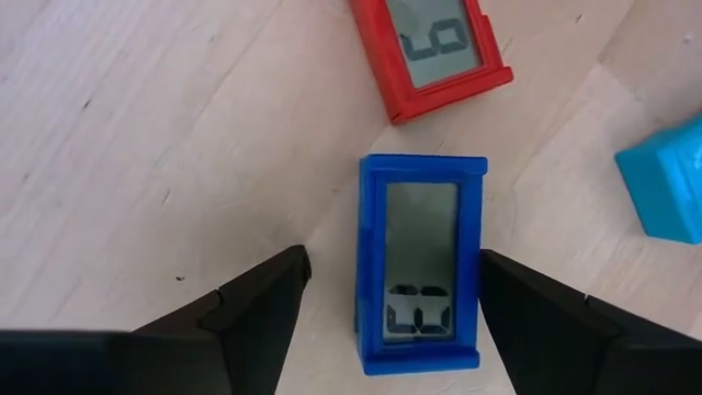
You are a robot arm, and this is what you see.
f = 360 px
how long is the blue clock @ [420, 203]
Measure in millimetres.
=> 54 mm
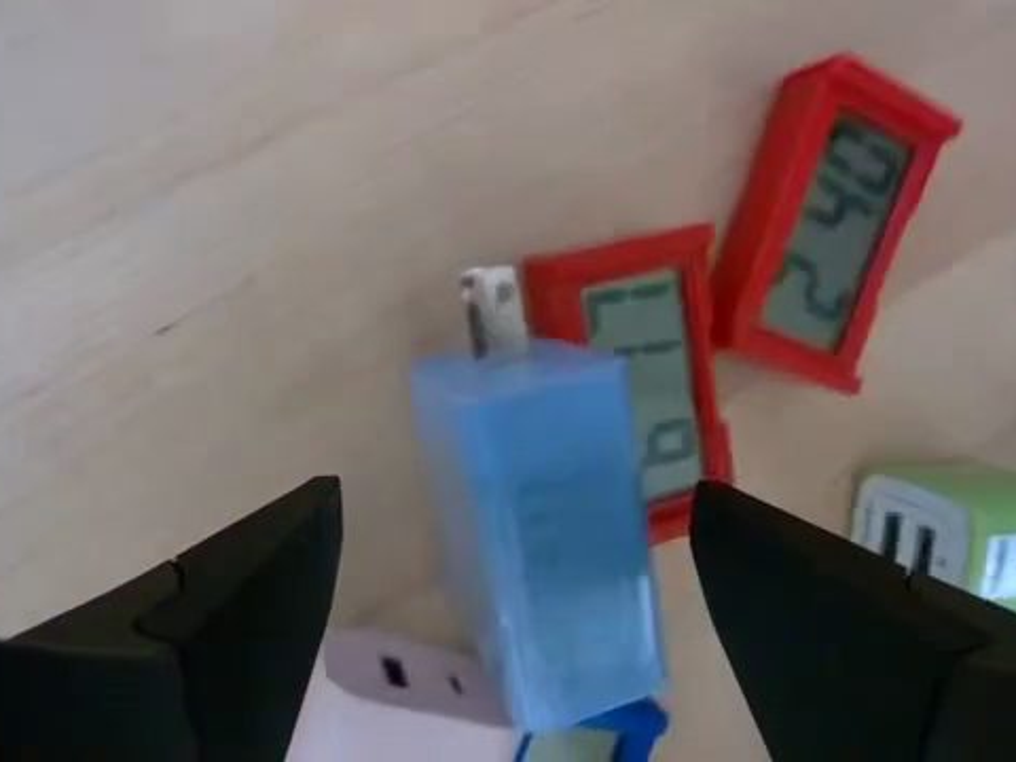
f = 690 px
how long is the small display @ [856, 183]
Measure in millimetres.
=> 47 mm
